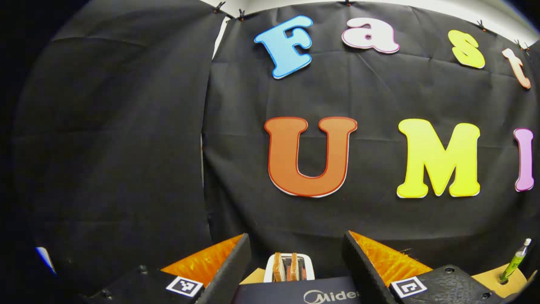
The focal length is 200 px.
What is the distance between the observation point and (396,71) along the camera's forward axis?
544 millimetres

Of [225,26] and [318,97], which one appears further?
[225,26]

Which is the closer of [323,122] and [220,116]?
[323,122]

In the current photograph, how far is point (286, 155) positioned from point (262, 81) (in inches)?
14.36

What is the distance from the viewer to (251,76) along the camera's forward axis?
77.2cm

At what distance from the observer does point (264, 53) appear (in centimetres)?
75.8

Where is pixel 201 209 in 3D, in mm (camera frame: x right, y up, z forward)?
(-297, -269, 747)

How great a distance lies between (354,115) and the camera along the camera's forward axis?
1.987 ft

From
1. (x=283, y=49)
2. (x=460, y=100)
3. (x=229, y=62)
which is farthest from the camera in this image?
(x=229, y=62)

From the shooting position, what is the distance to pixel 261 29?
769 mm

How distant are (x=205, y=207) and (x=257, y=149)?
363 millimetres

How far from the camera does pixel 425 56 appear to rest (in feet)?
1.585

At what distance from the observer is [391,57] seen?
0.548 meters

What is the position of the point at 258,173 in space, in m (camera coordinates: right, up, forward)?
(-0.044, -0.091, 0.715)

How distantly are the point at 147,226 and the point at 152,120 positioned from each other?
0.450 meters

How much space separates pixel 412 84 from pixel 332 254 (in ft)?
2.586

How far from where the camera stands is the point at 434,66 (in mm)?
470

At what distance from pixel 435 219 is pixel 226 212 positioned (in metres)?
0.833

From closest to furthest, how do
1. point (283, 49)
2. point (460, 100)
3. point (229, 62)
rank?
point (460, 100) → point (283, 49) → point (229, 62)

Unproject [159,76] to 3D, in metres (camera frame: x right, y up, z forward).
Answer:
(-0.461, 0.345, 0.628)

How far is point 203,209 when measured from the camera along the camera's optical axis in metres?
0.750

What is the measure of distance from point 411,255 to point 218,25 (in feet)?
4.832

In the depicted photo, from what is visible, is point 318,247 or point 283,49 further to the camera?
point 283,49
